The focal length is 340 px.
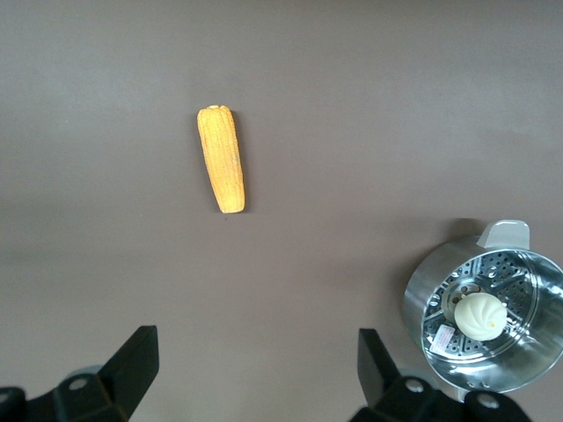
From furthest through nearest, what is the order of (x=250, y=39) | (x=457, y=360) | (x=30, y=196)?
(x=457, y=360) → (x=30, y=196) → (x=250, y=39)

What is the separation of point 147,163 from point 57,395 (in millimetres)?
456

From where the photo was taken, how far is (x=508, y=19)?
48.9cm

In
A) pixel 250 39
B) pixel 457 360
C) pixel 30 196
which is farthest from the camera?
pixel 457 360

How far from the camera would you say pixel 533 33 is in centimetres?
49.4

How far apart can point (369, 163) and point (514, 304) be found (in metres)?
0.34

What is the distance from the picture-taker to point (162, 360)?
0.59 m

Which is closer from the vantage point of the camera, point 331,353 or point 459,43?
point 459,43

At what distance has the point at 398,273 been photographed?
22.37 inches

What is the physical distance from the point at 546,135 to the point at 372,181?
0.921 feet

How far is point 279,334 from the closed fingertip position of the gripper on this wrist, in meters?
0.45

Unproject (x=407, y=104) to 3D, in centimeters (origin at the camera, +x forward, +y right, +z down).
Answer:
(50.9, 18.6, -16.3)

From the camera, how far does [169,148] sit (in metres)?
0.51

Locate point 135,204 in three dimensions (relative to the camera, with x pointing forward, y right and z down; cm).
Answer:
(52.9, -23.2, -1.2)

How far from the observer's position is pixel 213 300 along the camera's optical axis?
56.8 cm

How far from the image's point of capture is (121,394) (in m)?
0.12

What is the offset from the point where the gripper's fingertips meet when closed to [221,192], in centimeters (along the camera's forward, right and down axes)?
(33.0, -8.0, -8.8)

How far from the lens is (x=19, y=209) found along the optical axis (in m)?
0.53

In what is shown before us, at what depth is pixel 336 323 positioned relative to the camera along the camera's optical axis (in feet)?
1.92

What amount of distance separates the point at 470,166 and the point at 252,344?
18.25 inches

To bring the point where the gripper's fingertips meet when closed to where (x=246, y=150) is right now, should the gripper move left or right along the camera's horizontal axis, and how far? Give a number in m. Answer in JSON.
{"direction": "left", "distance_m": 0.045}

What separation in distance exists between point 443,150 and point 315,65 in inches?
9.32

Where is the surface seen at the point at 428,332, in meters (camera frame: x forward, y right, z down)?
(0.584, 0.250, 0.208)

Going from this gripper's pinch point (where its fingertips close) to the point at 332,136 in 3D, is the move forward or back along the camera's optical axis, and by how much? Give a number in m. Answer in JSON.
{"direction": "forward", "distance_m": 0.352}

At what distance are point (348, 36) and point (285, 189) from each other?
9.45 inches

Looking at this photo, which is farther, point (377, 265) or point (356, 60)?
point (377, 265)

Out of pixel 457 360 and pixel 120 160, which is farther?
pixel 457 360
